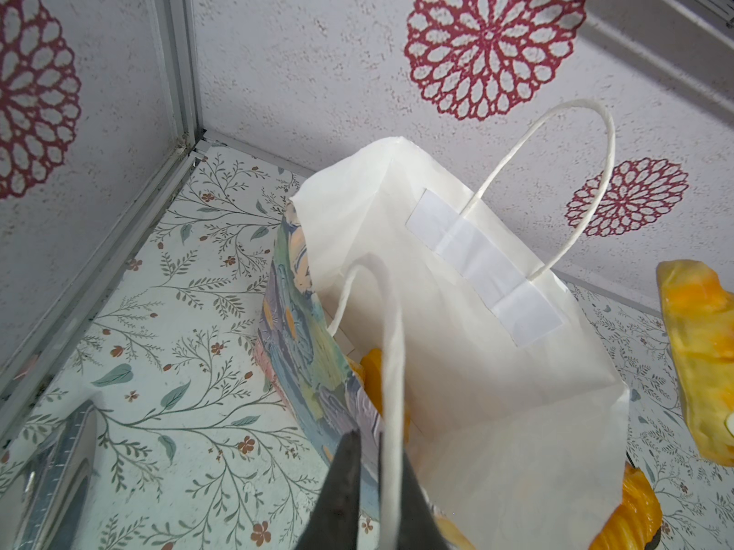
Along the camera's depth axis, how much farther is the spot at pixel x=710, y=222 than the spot at pixel x=242, y=491?
Options: 4.5 inches | 8.8 inches | 2.4 inches
Answer: 8.8 inches
Distance from camera to the spot at pixel x=286, y=526: does it exceed 7 inches?
Options: No | Yes
Answer: Yes
what is distance of the spot at pixel x=64, y=90 to the camera
Options: 43.0 inches | 6.4 inches | 12.1 inches | 22.8 inches
Answer: 12.1 inches
How far do you reckon the spot at pixel x=597, y=266 is from the spot at pixel x=242, y=491?
Options: 29.6 inches | 48.1 inches
Answer: 29.6 inches
The spot at pixel x=347, y=38 or the spot at pixel x=597, y=266: which one is nearer the camera?
Options: the spot at pixel x=347, y=38 | the spot at pixel x=597, y=266
Answer: the spot at pixel x=347, y=38
